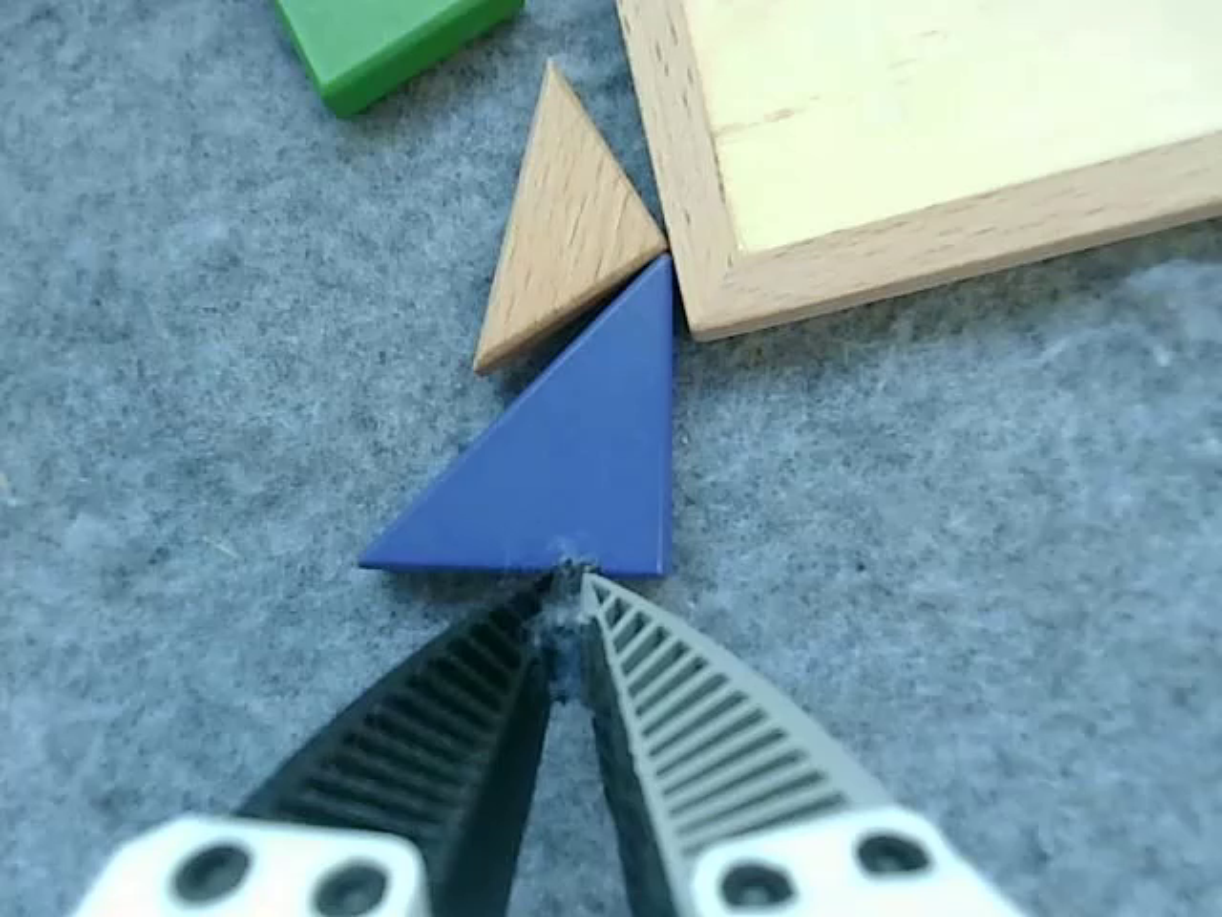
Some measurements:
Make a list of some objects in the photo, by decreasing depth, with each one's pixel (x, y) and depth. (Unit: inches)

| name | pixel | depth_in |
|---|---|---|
| wooden tray | [810, 157] | 4.9 |
| wooden triangle block | [577, 230] | 4.9 |
| blue triangle block | [577, 469] | 4.8 |

